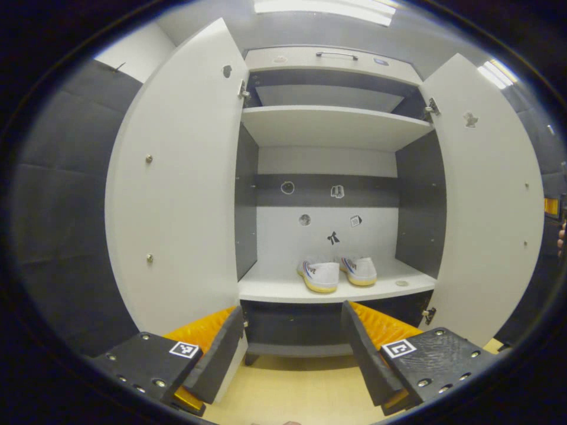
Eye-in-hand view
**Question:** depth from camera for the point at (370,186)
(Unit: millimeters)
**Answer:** 584 millimeters.

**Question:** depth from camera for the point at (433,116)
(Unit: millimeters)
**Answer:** 305 millimeters.

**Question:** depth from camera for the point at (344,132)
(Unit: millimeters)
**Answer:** 458 millimeters.

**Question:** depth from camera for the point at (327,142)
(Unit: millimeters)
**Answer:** 545 millimeters.

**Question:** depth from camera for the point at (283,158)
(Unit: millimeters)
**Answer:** 612 millimeters.

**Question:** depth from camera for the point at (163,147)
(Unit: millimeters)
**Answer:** 160 millimeters.

